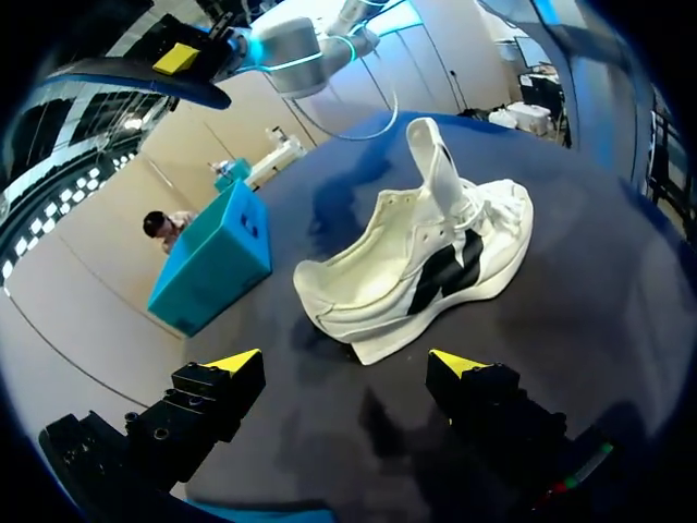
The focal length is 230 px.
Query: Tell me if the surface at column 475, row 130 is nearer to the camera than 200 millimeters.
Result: no
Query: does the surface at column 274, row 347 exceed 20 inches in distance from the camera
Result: no
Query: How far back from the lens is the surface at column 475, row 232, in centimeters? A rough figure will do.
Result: 19 centimeters
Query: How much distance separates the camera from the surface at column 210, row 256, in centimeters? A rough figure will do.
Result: 37 centimeters
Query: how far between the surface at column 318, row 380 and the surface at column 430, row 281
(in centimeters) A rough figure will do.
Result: 17 centimeters
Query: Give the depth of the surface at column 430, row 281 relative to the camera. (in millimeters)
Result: 183 millimeters
